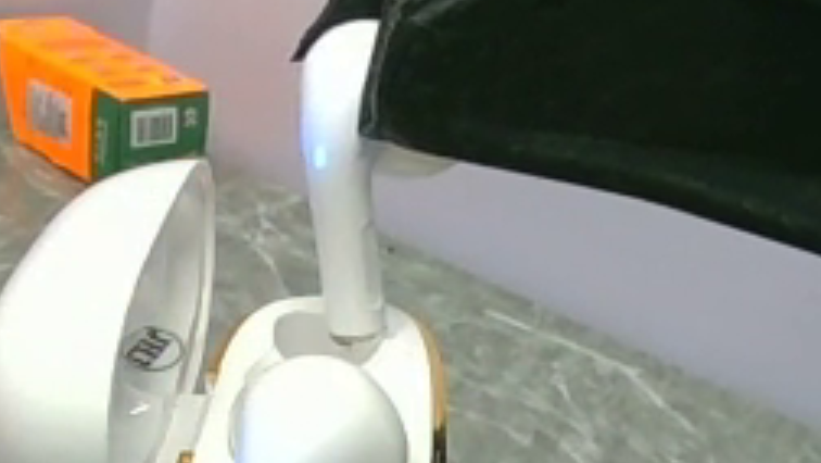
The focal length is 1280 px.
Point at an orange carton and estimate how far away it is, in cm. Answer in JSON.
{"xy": [99, 109], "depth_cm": 79.6}
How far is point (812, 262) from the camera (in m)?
0.75
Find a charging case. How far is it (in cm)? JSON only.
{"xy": [99, 402], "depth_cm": 11.0}
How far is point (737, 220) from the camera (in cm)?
12.9
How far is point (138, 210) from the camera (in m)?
0.12
